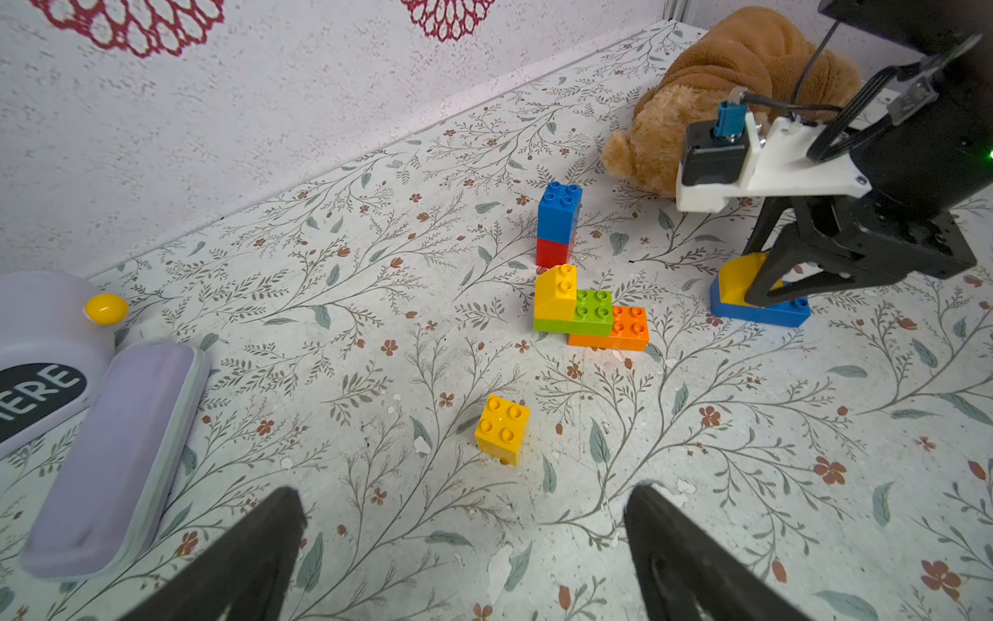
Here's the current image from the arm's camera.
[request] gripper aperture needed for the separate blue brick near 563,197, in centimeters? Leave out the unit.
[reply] 3.5
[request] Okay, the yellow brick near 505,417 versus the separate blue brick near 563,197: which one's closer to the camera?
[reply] yellow brick
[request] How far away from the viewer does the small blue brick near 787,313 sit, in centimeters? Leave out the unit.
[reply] 28.5
